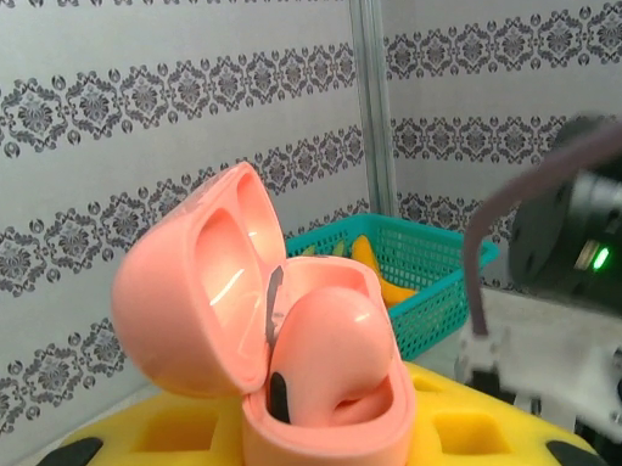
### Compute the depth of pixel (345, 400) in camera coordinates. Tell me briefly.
Pixel (345, 400) sits 61 mm from the camera.

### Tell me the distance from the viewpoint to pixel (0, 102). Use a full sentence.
From where the picture was taken, pixel (0, 102) is about 448 mm away.

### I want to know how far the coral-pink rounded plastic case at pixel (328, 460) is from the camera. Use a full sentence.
The distance from the camera to the coral-pink rounded plastic case at pixel (328, 460) comes out to 49 mm.

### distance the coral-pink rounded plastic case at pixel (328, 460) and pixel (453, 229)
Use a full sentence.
Measured point to point, the coral-pink rounded plastic case at pixel (328, 460) and pixel (453, 229) are 797 mm apart.

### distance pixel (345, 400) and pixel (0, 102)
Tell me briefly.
As the crow flies, pixel (345, 400) to pixel (0, 102) is 509 mm.

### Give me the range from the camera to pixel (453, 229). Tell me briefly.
Pixel (453, 229) sits 808 mm from the camera.

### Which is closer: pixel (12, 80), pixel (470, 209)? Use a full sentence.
Of pixel (12, 80) and pixel (470, 209), nearest the camera position is pixel (12, 80).

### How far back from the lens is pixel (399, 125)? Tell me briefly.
Pixel (399, 125) appears at a camera distance of 810 mm.

